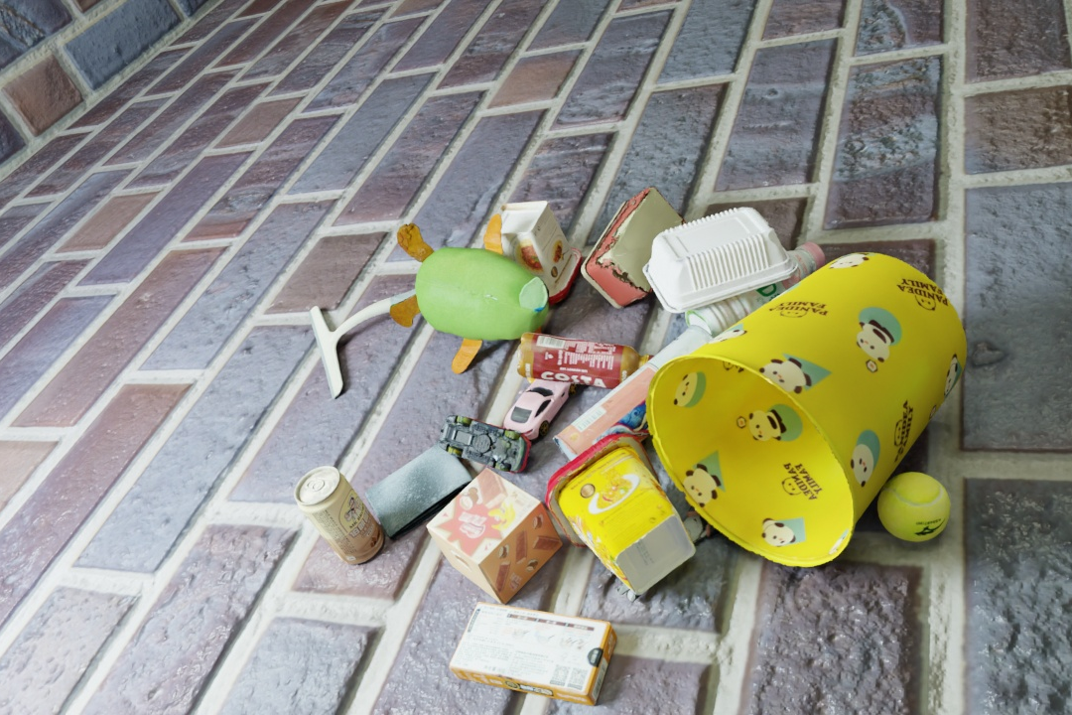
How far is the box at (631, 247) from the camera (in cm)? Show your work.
Edges: (665, 199), (601, 296)
Actual size ≈ 16.1 cm
Apparent size = sqrt((665 - 601)^2 + (296 - 199)^2) = 116 px
Focal length ≈ 910 px
Depth = focal length * actual size / apparent size = 910 * 16.1 / 116 = 126.3 cm
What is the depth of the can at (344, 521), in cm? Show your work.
Edges: (306, 473), (374, 557)
Actual size ≈ 12.3 cm
Apparent size = sqrt((374 - 306)^2 + (557 - 473)^2) = 108 px
Depth = focal length * actual size / apparent size = 910 * 12.3 / 108 = 103.6 cm
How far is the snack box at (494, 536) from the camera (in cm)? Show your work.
Edges: (454, 497), (533, 576)
Actual size ≈ 12.0 cm
Apparent size = sqrt((533 - 454)^2 + (576 - 497)^2) = 112 px
Depth = focal length * actual size / apparent size = 910 * 12.0 / 112 = 97.5 cm
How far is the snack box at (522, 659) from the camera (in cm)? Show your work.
Edges: (461, 637), (607, 666)
Actual size ≈ 14.6 cm
Apparent size = sqrt((607 - 461)^2 + (666 - 637)^2) = 149 px
Depth = focal length * actual size / apparent size = 910 * 14.6 / 149 = 89.2 cm
